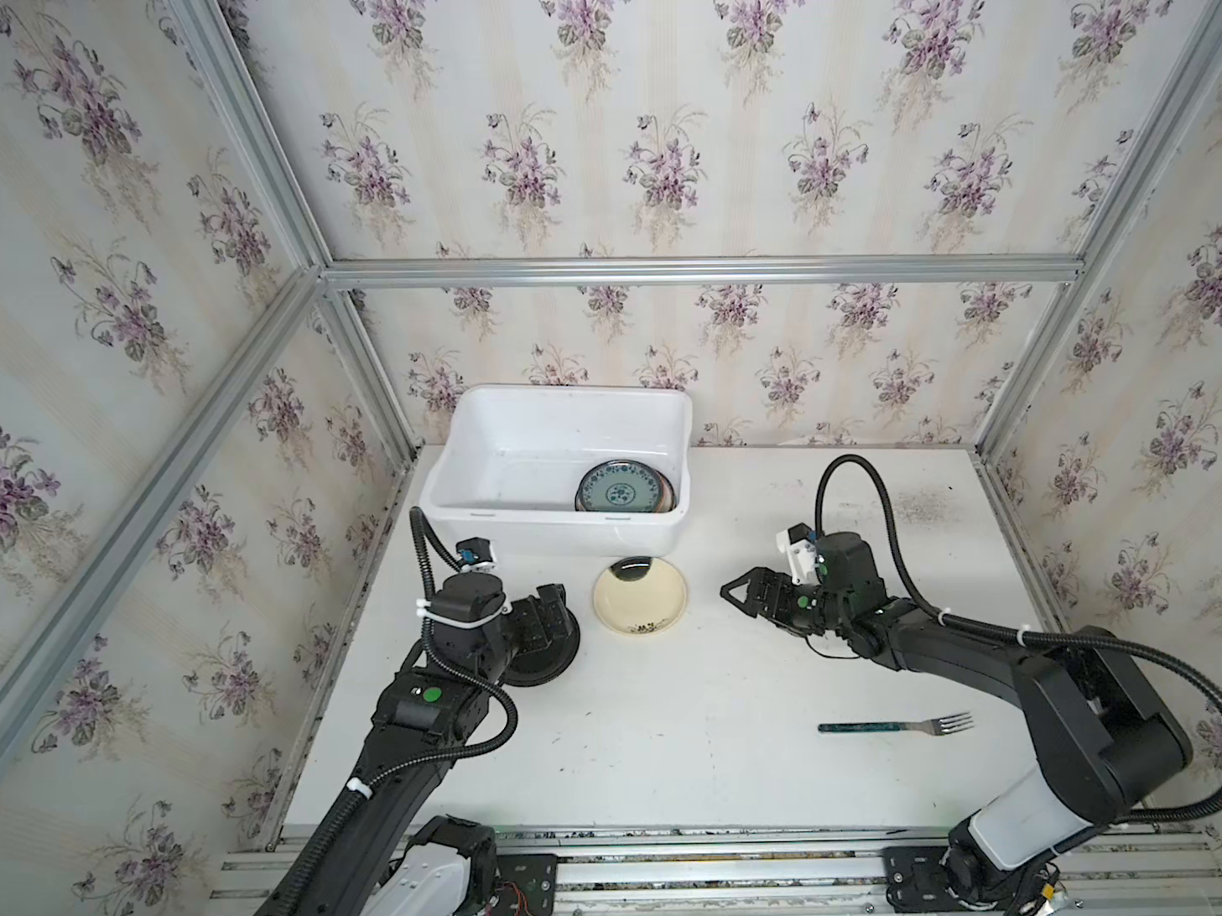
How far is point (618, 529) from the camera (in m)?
1.078
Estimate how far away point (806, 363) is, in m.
1.168
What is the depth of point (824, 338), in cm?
113.1
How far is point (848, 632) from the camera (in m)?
0.710
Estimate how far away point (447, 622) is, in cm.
57.5
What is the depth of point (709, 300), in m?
1.079
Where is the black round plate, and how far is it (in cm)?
(553, 654), 93.4 cm
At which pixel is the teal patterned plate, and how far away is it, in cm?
(615, 485), 111.6 cm
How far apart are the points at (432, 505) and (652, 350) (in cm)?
48.4
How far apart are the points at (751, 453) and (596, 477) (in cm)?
33.5
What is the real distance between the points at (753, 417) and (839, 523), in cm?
28.2
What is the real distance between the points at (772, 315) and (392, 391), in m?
0.721
